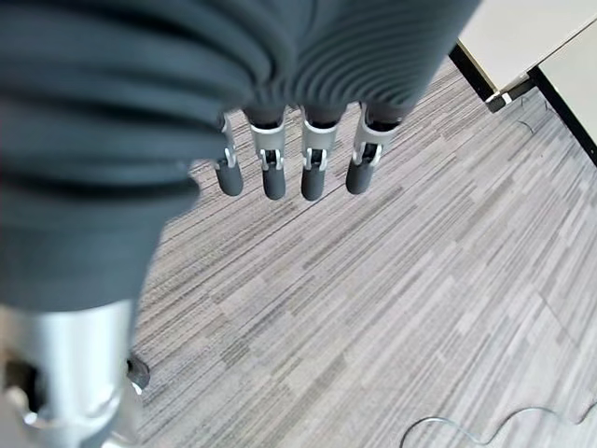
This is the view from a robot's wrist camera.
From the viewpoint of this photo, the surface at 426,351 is 75 centimetres away.
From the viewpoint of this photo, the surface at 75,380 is 8 centimetres away.
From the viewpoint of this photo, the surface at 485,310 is 85 centimetres away.
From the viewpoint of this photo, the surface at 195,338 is 58 centimetres away.
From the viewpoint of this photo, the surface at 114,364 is 8 centimetres away.
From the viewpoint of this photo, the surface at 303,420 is 62 centimetres away.
